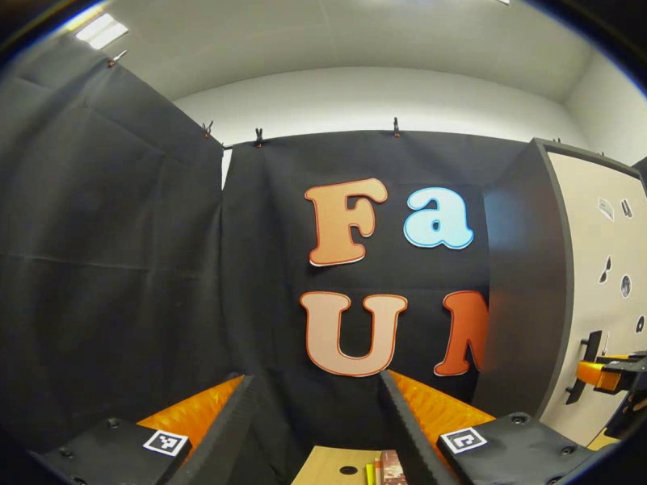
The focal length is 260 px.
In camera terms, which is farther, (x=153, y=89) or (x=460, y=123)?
(x=460, y=123)

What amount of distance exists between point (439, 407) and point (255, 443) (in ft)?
3.408

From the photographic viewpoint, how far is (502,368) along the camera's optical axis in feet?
1.398

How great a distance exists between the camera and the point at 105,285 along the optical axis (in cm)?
42.5

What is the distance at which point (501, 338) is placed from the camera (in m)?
0.471

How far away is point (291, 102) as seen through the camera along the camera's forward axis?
5.177ft

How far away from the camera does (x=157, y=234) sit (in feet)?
2.055

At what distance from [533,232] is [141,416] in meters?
1.009

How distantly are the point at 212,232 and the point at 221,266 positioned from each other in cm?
15.4

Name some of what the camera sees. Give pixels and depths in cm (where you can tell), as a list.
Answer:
- cabinet (518,289): 42.3 cm
- handle (585,352)

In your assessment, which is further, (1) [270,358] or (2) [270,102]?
(2) [270,102]

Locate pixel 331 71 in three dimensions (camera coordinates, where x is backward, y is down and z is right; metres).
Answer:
(-1.573, -1.508, 0.079)

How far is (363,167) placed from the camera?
950 millimetres

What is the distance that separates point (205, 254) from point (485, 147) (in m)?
1.208

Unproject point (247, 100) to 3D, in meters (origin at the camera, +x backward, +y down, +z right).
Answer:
(-1.698, -1.299, -0.585)

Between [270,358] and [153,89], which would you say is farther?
[270,358]

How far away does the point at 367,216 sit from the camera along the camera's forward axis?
895 millimetres

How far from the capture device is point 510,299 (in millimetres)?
455
